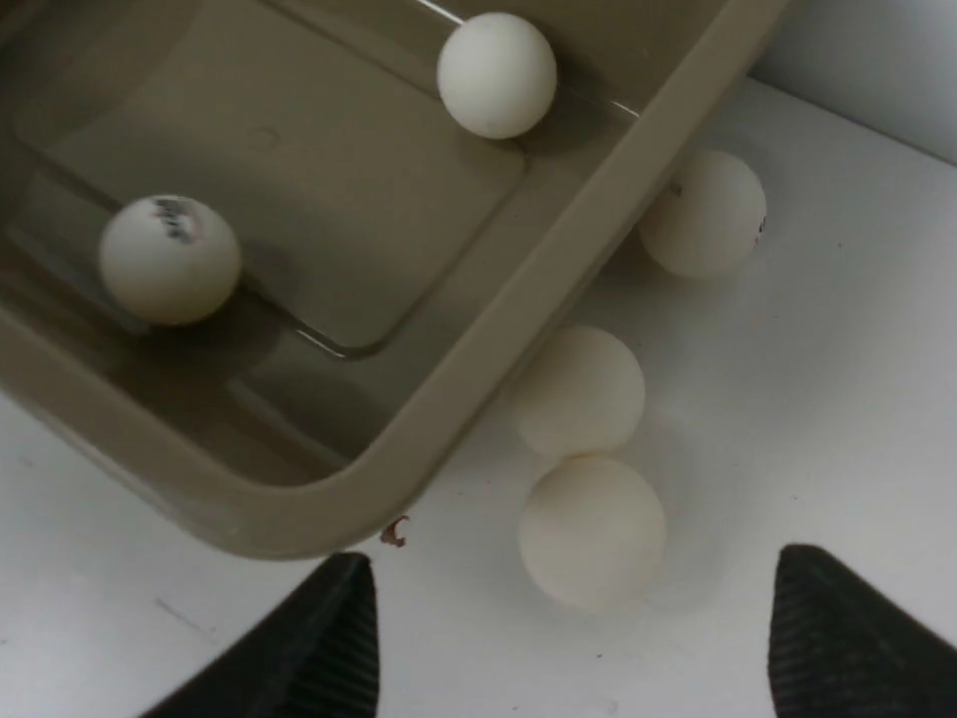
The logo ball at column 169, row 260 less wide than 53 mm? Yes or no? yes
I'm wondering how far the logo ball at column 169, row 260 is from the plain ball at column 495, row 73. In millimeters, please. 120 mm
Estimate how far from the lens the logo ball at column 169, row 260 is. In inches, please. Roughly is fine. 11 in
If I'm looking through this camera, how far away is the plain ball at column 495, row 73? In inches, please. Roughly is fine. 12 in
